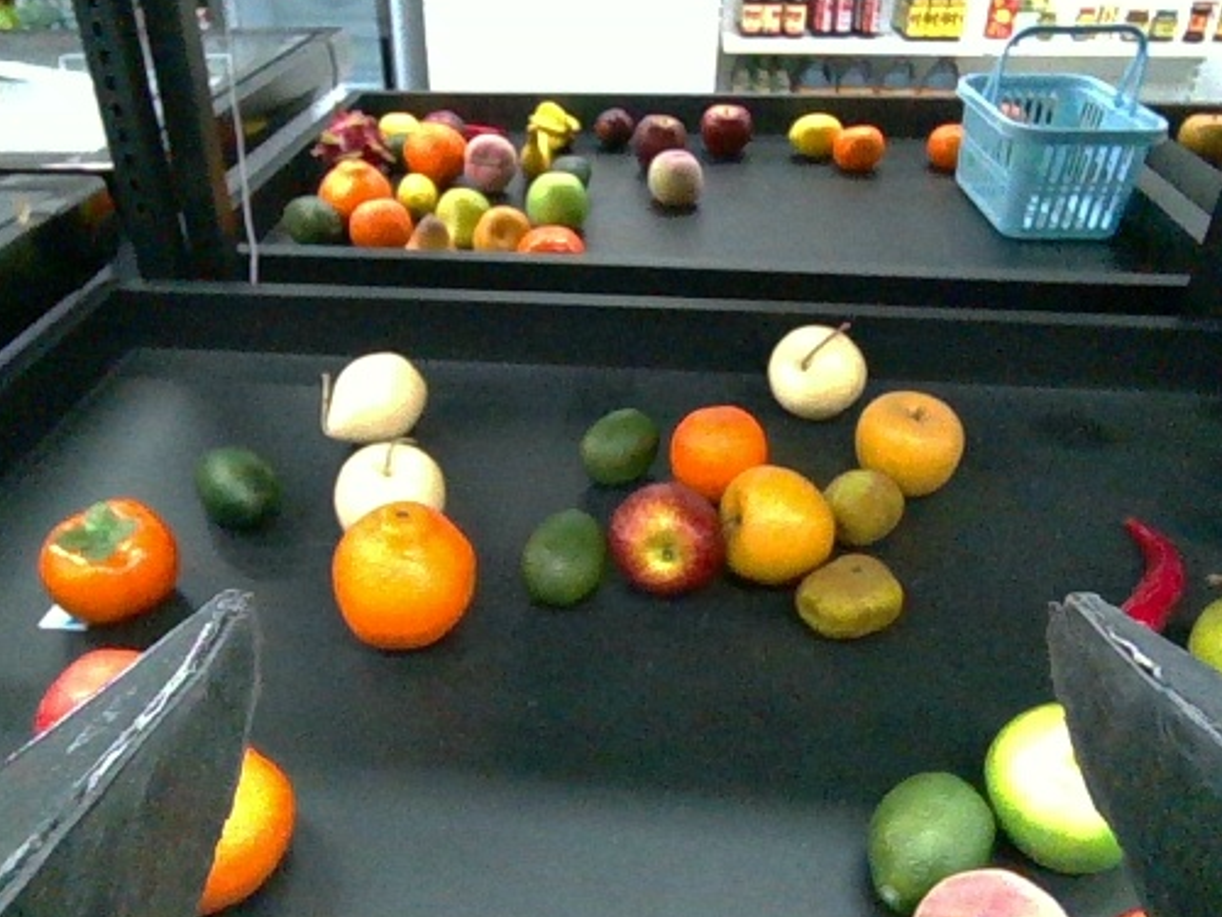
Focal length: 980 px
Would pushing the red chilli away from the red apple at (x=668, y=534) send it rightward in this image? Format: JSON -> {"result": "yes"}
Turn this picture upside down. Is the red chilli then on the right or left of the red apple? Format: JSON -> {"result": "left"}
If you push the lemon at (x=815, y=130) toward the centre of the photo, on which side of it are you, left or right? Format: JSON -> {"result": "right"}
In a left-right mirrored copy of this photo, which side shows the light blue basket at (x=1059, y=143), left or right? Format: JSON -> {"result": "left"}
Measuring distance in pixels from the image's bottom edge, which of the red chilli or the lemon is farther? Format: JSON -> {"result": "the lemon"}
To slide the light blue basket at (x=1059, y=143) toward the centre of the photo, which side of it should I push, right or left? Format: JSON -> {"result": "right"}
